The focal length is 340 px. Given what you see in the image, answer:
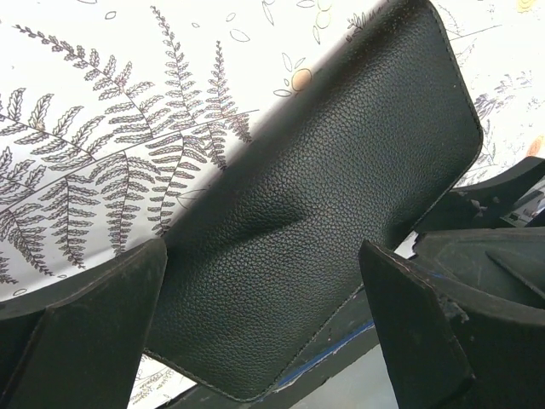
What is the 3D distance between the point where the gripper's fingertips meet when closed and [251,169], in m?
0.037

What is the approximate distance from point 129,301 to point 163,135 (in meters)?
0.071

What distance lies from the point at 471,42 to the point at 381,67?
0.124 meters

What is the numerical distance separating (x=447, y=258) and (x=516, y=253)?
0.111 ft

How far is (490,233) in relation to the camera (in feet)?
0.572

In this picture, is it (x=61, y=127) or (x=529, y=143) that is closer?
(x=61, y=127)

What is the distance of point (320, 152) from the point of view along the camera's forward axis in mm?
160

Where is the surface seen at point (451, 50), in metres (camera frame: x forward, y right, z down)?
(0.174, 0.098, -0.083)

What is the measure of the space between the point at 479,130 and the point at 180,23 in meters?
0.180

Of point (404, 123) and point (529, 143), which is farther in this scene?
point (529, 143)

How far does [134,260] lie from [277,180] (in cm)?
7.2

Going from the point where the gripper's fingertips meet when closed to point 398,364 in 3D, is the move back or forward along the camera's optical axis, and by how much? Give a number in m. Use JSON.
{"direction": "back", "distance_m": 0.041}

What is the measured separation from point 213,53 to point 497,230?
17.0 cm

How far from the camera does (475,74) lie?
0.253 meters

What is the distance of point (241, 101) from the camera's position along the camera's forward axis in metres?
0.157

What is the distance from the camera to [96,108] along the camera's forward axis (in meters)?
0.125

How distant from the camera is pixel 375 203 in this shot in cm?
18.5

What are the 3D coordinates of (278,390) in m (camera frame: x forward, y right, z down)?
(0.314, 0.012, 0.173)

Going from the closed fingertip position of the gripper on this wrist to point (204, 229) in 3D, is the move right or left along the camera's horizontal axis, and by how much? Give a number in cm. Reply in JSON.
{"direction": "left", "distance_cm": 2.7}

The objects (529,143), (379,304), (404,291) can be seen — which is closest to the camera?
(404,291)

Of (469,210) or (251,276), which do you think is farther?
(469,210)

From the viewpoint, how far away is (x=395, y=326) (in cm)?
11.1

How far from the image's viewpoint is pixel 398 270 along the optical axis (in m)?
0.109

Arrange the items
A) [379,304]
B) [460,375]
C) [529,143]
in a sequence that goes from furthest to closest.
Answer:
1. [529,143]
2. [379,304]
3. [460,375]

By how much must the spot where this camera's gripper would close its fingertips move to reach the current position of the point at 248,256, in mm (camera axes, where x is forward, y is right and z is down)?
(12, -7, 6)

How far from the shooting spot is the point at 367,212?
0.605 ft

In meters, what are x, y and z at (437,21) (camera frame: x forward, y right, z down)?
(0.168, 0.087, -0.094)
